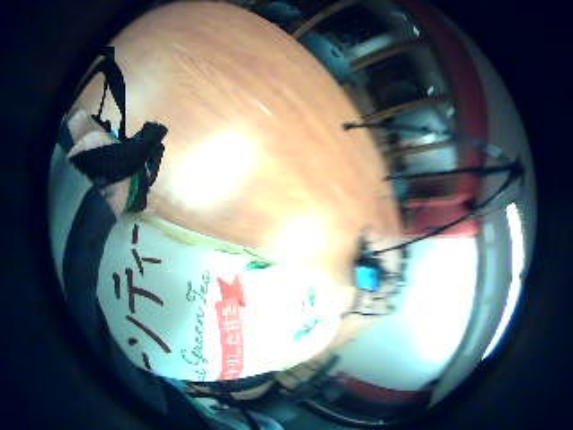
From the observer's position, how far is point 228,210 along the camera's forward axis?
0.250 metres

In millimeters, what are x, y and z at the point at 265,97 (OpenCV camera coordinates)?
(-76, -336, 338)

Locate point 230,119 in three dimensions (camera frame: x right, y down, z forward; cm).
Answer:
(-13.5, -19.6, 25.1)

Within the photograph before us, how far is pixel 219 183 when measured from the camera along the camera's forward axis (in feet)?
0.777

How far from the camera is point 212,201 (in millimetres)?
224

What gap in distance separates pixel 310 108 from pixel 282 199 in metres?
0.493

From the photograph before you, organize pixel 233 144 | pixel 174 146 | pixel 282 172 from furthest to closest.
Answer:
pixel 282 172 → pixel 233 144 → pixel 174 146

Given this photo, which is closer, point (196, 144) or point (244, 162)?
point (196, 144)

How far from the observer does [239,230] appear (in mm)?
266

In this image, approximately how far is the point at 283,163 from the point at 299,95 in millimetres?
392

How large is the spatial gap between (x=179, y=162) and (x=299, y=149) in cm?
37.1

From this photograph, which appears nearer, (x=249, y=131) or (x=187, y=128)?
(x=187, y=128)

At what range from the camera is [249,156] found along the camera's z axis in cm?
29.5

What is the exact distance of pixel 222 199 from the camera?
0.242m

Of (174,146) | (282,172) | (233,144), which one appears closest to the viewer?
(174,146)

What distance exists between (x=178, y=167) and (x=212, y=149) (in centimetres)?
7.5

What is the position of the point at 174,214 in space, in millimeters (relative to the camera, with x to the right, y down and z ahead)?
(-183, 11, 171)

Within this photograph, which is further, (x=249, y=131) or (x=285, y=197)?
(x=285, y=197)

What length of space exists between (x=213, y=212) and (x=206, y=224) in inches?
1.05

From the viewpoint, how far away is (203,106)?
19.9 centimetres

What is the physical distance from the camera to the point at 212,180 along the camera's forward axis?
0.226 m

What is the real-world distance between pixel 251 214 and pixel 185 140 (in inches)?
7.81

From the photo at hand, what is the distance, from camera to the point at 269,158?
0.343 metres
